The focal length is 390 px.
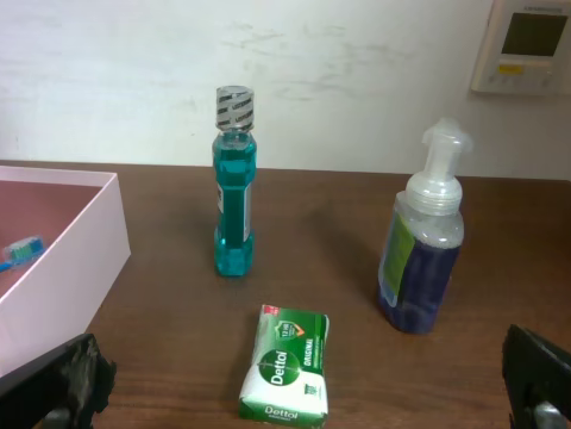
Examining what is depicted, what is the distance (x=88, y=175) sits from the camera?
0.359 meters

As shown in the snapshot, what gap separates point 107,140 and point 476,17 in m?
0.567

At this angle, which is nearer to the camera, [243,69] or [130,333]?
[130,333]

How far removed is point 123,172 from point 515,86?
606mm

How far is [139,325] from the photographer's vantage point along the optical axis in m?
0.324

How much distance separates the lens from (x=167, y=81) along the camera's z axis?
55.5cm

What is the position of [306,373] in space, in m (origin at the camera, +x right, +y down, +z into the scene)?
(0.014, 0.105, 0.256)

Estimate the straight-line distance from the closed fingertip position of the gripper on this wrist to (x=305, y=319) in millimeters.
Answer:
210

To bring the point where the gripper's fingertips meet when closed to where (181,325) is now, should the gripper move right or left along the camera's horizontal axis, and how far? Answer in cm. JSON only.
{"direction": "left", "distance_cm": 8.8}

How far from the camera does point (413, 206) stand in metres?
0.305

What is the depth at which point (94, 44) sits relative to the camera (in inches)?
20.67

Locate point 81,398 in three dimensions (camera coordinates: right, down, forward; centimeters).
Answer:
(-4.5, 4.1, 8.5)

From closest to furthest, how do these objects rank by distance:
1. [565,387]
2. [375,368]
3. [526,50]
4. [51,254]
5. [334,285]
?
[565,387] → [51,254] → [375,368] → [334,285] → [526,50]

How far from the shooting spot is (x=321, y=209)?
1.714ft

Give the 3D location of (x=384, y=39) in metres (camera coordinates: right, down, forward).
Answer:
(0.140, -0.246, 0.540)

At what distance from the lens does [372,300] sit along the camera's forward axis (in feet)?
1.212

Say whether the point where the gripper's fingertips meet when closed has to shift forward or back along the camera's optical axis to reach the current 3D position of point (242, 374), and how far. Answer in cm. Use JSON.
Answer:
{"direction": "forward", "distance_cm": 19.3}

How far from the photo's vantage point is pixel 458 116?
1.975ft

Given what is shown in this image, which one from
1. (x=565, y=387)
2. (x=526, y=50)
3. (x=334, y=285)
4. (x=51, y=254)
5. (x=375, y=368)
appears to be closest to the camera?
(x=565, y=387)

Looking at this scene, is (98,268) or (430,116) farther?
(430,116)

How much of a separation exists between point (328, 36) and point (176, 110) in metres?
0.245

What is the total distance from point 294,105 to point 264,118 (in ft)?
0.162

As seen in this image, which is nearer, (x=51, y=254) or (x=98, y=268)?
(x=51, y=254)

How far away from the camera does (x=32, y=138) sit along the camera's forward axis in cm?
58.9

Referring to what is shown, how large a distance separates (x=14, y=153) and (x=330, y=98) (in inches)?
19.60

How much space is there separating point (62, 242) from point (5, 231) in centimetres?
17.8

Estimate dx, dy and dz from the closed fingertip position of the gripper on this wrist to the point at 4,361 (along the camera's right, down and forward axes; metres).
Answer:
(-0.158, 0.048, 0.120)
